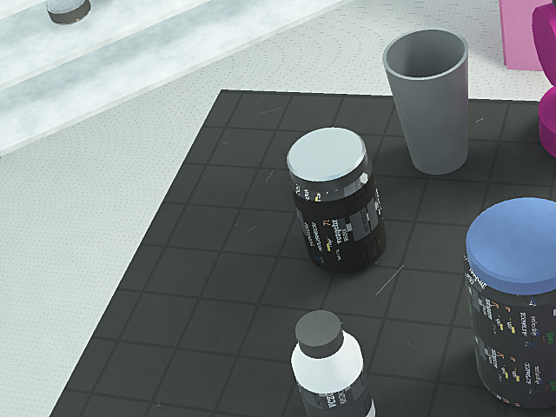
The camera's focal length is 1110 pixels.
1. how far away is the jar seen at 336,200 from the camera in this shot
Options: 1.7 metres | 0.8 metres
0.8 metres
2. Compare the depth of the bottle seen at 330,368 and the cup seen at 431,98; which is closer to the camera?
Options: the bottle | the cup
the bottle
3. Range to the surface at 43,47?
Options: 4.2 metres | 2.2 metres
2.2 metres
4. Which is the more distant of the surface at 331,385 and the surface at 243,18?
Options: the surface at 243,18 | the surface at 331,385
the surface at 243,18
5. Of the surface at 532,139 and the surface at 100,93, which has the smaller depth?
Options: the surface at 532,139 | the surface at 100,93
the surface at 532,139
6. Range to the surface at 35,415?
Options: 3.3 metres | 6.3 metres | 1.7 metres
1.7 metres
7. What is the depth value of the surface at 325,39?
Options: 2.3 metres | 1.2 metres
2.3 metres
